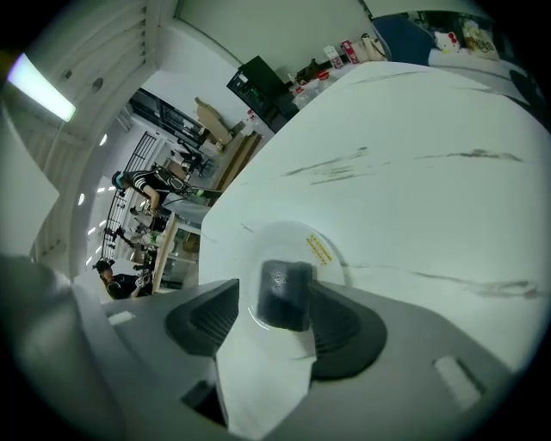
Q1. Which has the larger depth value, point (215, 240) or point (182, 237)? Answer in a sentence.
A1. Between point (215, 240) and point (182, 237), the greater distance from the camera belongs to point (182, 237).

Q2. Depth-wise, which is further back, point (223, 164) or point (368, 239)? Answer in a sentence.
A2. In terms of distance to the camera, between point (223, 164) and point (368, 239) the larger belongs to point (223, 164).

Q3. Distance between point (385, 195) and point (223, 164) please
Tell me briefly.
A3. The distance separating point (385, 195) and point (223, 164) is roughly 2979 millimeters.

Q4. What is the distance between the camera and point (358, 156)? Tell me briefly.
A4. The picture puts point (358, 156) at a depth of 129 millimeters.

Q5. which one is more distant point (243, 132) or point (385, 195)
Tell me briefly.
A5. For point (243, 132) versus point (385, 195), the deeper object is point (243, 132).

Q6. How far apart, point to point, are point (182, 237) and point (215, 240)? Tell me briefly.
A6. distance from point (182, 237) to point (215, 240) is roughly 2939 millimeters

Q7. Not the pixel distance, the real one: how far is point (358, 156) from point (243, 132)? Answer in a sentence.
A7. Measured in 3D, the distance from point (358, 156) to point (243, 132) is 3343 millimeters.

